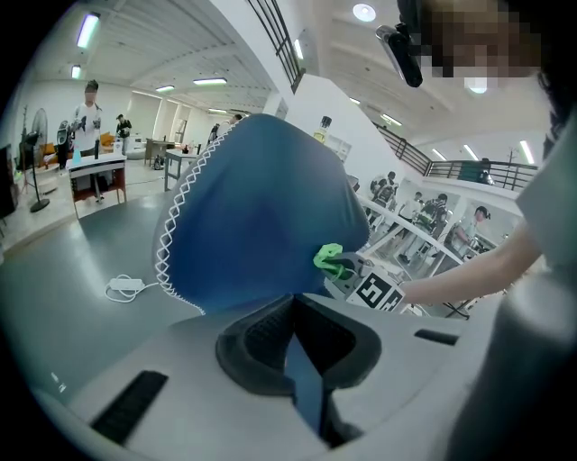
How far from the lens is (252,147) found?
15.9 cm

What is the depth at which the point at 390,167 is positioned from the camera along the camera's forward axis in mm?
3329

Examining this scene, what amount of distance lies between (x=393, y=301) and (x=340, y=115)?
4.388 metres

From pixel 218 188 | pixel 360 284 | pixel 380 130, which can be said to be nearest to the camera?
pixel 218 188

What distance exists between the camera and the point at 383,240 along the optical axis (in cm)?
73.5

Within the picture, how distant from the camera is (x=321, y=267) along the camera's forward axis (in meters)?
0.342

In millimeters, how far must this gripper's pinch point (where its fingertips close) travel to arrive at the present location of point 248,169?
151

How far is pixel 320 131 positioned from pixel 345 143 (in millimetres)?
3698

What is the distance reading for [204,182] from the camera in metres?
0.116

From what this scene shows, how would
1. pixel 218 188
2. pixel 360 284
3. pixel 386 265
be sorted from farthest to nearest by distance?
pixel 386 265 → pixel 360 284 → pixel 218 188

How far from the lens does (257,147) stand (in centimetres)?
16.4

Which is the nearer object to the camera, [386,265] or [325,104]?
[386,265]

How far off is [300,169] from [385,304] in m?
0.279

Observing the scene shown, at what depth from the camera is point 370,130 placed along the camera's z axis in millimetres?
2982

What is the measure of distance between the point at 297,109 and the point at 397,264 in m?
4.294

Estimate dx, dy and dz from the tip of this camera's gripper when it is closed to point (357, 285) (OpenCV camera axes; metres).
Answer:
(0.129, 0.066, 0.143)

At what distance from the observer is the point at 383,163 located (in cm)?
331.1

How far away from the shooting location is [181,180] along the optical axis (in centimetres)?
10.4

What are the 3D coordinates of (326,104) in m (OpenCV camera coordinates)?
(0.990, -3.398, 2.920)

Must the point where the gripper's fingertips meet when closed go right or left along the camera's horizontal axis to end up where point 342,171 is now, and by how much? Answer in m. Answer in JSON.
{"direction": "right", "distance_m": 0.121}

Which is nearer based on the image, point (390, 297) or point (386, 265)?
point (390, 297)

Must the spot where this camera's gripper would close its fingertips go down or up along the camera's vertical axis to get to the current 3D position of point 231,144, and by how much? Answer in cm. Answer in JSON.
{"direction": "up", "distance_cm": 15.3}

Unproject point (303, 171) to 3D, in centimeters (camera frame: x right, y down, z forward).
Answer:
(2.2, -10.0, 22.9)

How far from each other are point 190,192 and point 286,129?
6.84 inches

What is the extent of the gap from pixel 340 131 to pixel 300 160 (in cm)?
405.2

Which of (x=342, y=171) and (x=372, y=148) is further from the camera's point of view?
(x=372, y=148)

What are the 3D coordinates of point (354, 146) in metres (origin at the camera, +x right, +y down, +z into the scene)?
(1.753, -2.253, 3.212)
